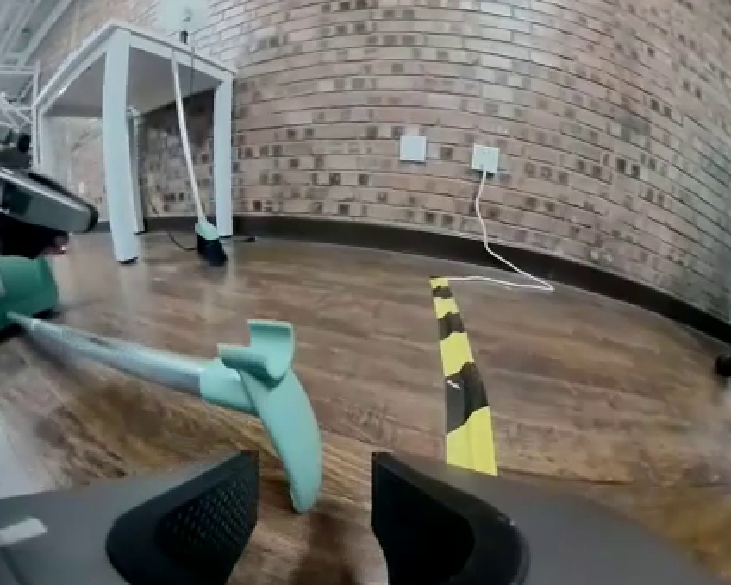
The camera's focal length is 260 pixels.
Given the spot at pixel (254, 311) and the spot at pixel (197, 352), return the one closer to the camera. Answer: the spot at pixel (197, 352)
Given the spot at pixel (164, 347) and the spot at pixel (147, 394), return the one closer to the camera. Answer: the spot at pixel (147, 394)
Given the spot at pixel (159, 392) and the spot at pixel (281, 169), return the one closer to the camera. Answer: the spot at pixel (159, 392)
